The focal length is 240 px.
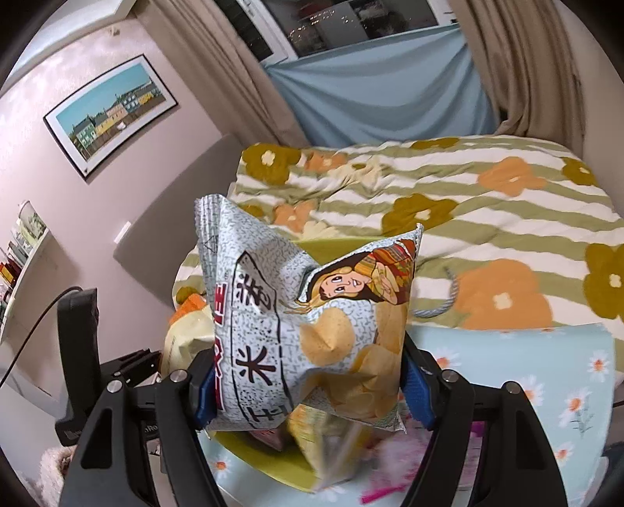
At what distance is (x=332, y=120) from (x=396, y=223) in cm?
97.7

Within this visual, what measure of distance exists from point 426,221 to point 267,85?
1.101 metres

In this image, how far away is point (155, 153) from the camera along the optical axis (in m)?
1.018

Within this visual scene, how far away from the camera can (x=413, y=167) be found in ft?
2.813

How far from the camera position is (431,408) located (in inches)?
2.42

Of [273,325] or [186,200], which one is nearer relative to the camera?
[273,325]

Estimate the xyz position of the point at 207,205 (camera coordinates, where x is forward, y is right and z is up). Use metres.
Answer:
(0.087, -0.042, 0.024)

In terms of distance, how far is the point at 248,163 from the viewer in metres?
1.098

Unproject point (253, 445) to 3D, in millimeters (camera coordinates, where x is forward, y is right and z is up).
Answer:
(227, -73, -220)

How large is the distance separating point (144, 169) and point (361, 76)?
1.293m

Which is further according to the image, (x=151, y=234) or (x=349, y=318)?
(x=151, y=234)

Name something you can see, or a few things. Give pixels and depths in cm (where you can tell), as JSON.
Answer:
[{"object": "daisy-print cloth", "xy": [519, 363]}, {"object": "blurred yellow packet", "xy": [324, 449], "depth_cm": 17.9}, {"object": "chip bag", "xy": [308, 320], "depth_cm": 8.1}]

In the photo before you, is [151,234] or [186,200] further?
[186,200]

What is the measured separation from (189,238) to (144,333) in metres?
0.581

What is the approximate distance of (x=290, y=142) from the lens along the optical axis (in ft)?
4.280

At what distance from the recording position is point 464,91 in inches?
32.37

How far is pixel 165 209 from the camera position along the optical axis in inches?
41.09

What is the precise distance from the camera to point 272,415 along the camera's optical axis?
74 millimetres
